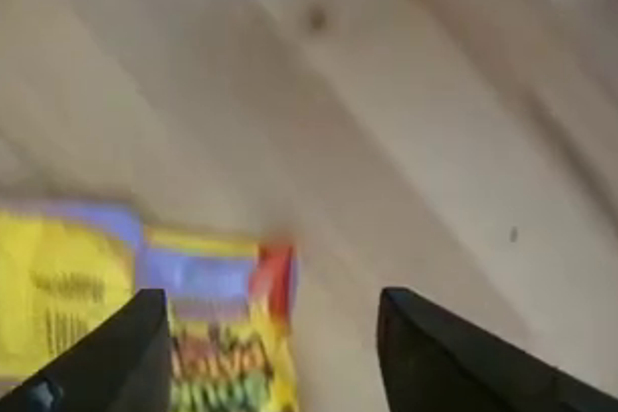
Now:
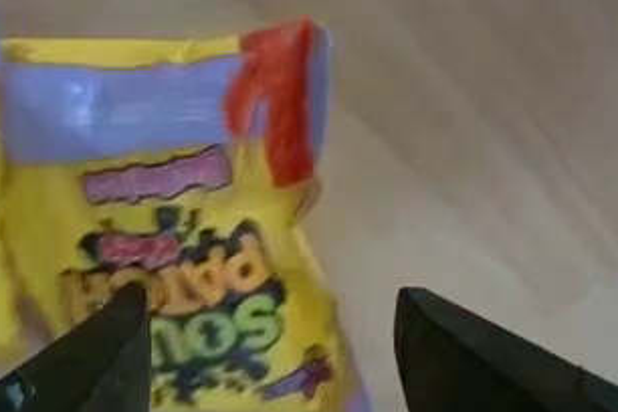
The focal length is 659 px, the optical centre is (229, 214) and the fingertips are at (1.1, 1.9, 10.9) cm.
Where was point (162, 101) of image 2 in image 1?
[217, 274]
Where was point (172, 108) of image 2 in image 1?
[222, 278]
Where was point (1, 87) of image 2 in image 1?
[138, 257]
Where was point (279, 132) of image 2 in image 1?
[274, 296]
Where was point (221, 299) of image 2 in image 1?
[237, 374]
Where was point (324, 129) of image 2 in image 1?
[297, 297]
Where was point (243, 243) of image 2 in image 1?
[252, 346]
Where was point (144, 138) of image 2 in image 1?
[206, 291]
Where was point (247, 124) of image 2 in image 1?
[257, 290]
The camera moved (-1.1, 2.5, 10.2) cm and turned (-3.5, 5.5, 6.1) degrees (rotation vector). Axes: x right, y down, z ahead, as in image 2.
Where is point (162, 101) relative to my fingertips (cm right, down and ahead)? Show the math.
In image 1: (217, 274)
Lens distortion: small
Corrected for the turn = (217, 274) rotated by (3.5, -5.5, -6.1) degrees = (158, 238)
Parallax in y = 238 - 101 = 137 px
Pixels from centre = 238 - 214 = 24 px
Depth = (focal length · move down - pixels from centre · move ahead) / parallax = (659 · 2.5 - 24 · 10.2) / 137 = (1647.5 - 244.8) / 137 = 1402.7 / 137 = 10.2 cm
Right of the camera = (x - centre x) · depth / focal length = (162 - 229) · 10.2 / 659 = -1.0 cm
Down from the camera = (y - centre y) · depth / focal length = (101 - 214) · 10.2 / 659 = -1.7 cm
Offset = (right, down, depth) - fingertips = (-1.0, -1.7, 10.2) - (1.1, 1.9, 10.9) = (-2.1, -3.6, -0.7) cm
Between the fingers? no
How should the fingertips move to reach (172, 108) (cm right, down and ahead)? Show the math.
In image 1: (222, 278)
Lens distortion: small
Corrected for the turn = (222, 278) rotated by (3.5, -5.5, -6.1) degrees = (163, 242)
Parallax in y = 242 - 108 = 134 px
Pixels from centre = 242 - 214 = 28 px
Depth = (focal length · move down - pixels from centre · move ahead) / parallax = (659 · 2.5 - 28 · 10.2) / 134 = (1647.5 - 285.6) / 134 = 1361.9 / 134 = 10.2 cm
Right of the camera = (x - centre x) · depth / focal length = (172 - 229) · 10.2 / 659 = -0.9 cm
Down from the camera = (y - centre y) · depth / focal length = (108 - 214) · 10.2 / 659 = -1.6 cm
Offset = (right, down, depth) - fingertips = (-0.9, -1.6, 10.2) - (1.1, 1.9, 10.9) = (-2.0, -3.5, -0.7) cm
Between the fingers? no
